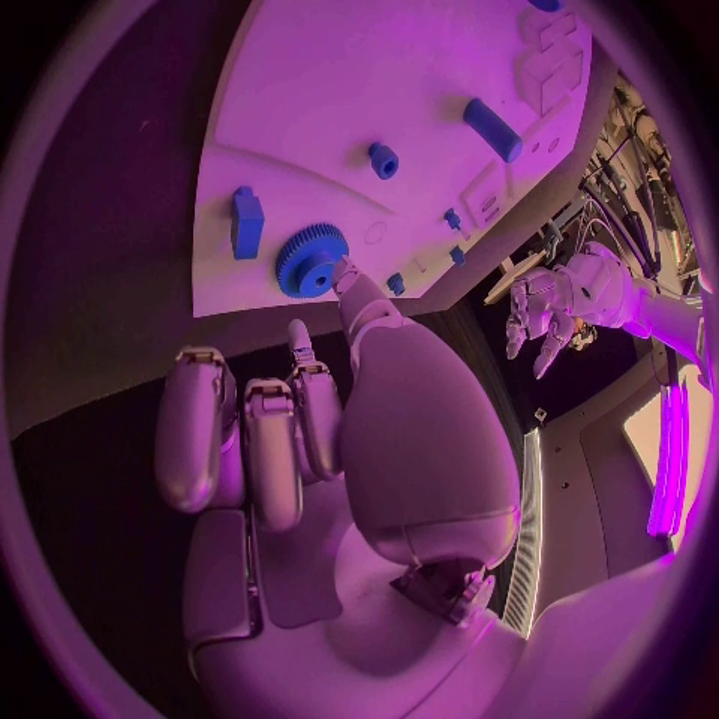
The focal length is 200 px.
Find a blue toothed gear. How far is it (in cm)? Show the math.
Location: (310, 259)
Opposite edges: (292, 296), (327, 225)
Span in pixels = √((327 − 292)² + (296 − 225)²) = 79 px
Physical span ≈ 5.3 cm
Distance = focal length × physical span / span in pixels = 200 × 5.3 / 79 = 13.4 cm
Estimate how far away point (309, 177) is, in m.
0.094
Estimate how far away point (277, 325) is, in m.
0.214
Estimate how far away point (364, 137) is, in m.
0.082
